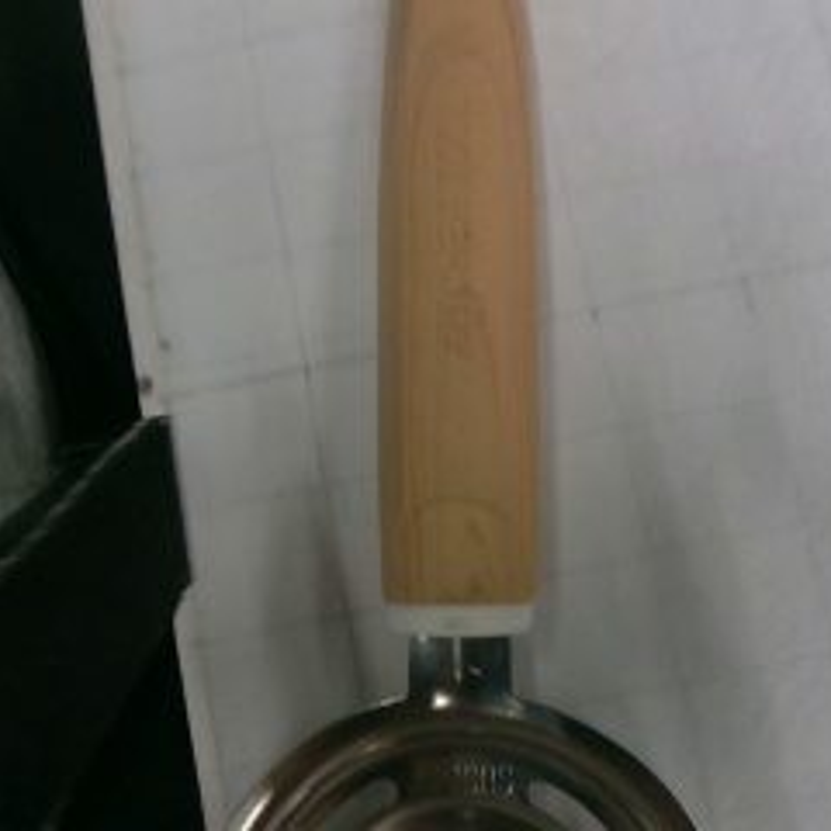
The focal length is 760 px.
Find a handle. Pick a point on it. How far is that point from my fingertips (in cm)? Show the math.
Where the fingertips would meet: at (508, 458), depth: about 11.2 cm
Handle: at (458, 188), depth: about 11.1 cm
Ahead = object depth - fingertip depth = 11.1 - 11.2 = -0.1 cm
Right of the fingertips: about -0.7 cm
Down from the fingertips: about -4.0 cm
Distance = sqrt(ahead^2 + right^2 + down^2) = sqrt((-0.1)^2 + (-0.7)^2 + (-4.0)^2) = 4.1 cm
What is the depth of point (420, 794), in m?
0.105
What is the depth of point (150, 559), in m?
0.085
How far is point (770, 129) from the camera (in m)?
0.125
